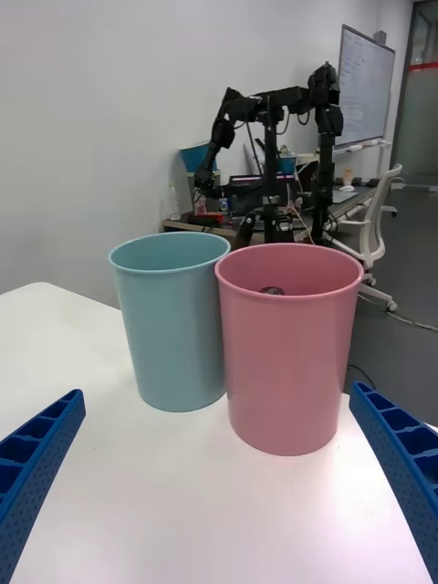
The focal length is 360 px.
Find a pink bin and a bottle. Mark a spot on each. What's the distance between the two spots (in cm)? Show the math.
Pink bin: at (285, 376), depth ≈ 38.3 cm
Bottle: at (173, 210), depth ≈ 202.8 cm
Offset across the image ≈ 64.4 cm
Depth offset = 202.8 − 38.3 = 164.5 cm
Distance = √(offset across the image² + depth offset²) = √(64.4² + 164.5²) = 176.7 cm
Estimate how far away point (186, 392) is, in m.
0.501
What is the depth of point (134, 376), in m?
0.596
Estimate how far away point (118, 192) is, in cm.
170.2
